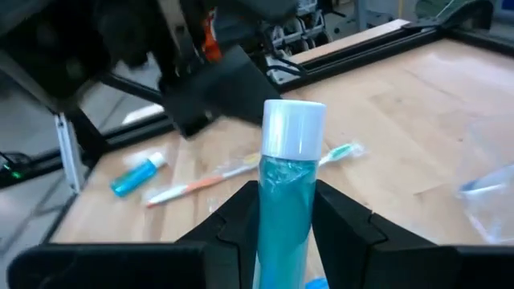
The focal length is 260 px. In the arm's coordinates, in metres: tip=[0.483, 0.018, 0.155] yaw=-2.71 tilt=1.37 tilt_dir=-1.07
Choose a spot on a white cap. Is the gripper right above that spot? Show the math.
White cap: at (293, 131)
Spot straight below the gripper: (283, 189)
Error right in the picture ≈ 0.011 m
Error up in the picture ≈ -0.005 m, ignoring height (the point only appears above the landing spot because of the viewpoint)
Picture right, in the arm's axes = (cos(yaw), sin(yaw)) = (cos(-2.71), sin(-2.71)) = (-0.908, -0.418)
Picture up, in the arm's axes = (-sin(yaw), cos(yaw)) = (0.418, -0.908)
Move = error right * picture right + error up * picture up = 0.011 * (-0.908, -0.418) + (-0.005) * (0.418, -0.908) = (-0.012, 0.000) m
Target = tip + move = (0.483, 0.018) + (-0.012, 0.000) = (0.471, 0.018) m
Distance to move = sqrt((-0.012)^2 + 0.000^2) = 0.012 m
Lined up (within 0.02 m)? 0.012 < 0.02, so yes
